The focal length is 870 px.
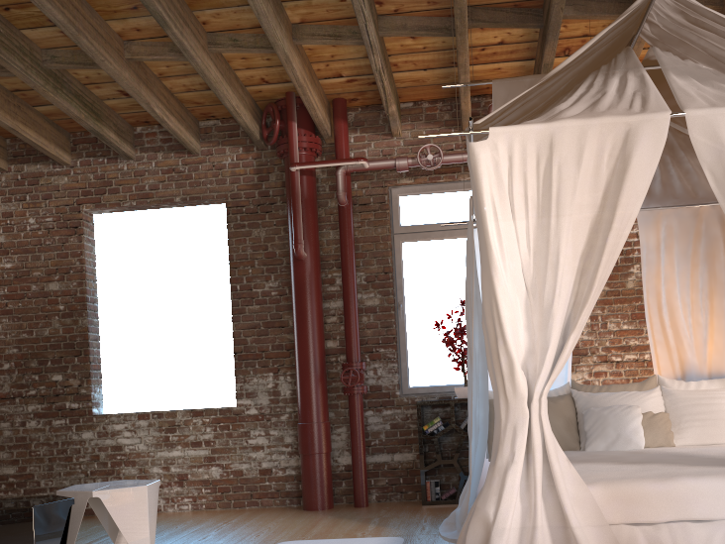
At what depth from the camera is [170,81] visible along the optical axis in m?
6.98

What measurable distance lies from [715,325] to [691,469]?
204 cm

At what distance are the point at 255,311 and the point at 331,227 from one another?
3.19ft

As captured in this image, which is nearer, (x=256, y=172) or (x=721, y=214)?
(x=721, y=214)

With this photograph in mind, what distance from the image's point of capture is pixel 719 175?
149 inches

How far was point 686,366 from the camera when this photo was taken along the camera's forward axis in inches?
227

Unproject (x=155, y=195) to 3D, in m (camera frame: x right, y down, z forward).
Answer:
(-1.80, -0.65, 7.82)

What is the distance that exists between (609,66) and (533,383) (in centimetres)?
172

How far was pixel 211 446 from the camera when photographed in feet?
24.5

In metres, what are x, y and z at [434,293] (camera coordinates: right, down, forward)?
(0.61, 0.19, 7.48)

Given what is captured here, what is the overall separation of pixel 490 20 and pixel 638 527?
3.60 meters

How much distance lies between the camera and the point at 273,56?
6626 millimetres

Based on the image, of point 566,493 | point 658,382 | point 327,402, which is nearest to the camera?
point 566,493

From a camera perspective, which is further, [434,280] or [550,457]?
[434,280]

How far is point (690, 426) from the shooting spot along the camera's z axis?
214 inches

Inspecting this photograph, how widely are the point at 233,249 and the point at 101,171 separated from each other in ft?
4.51

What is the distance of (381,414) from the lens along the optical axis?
7322mm

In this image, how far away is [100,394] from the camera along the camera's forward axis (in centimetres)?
785

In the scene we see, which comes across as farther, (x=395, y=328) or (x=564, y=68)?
(x=395, y=328)

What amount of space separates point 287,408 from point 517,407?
3.96m

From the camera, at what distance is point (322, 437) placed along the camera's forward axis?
707cm

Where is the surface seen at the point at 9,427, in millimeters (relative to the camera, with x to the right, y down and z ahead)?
(-3123, 1379, 7751)

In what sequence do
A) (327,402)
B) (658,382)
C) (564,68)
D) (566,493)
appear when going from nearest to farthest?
(566,493)
(564,68)
(658,382)
(327,402)
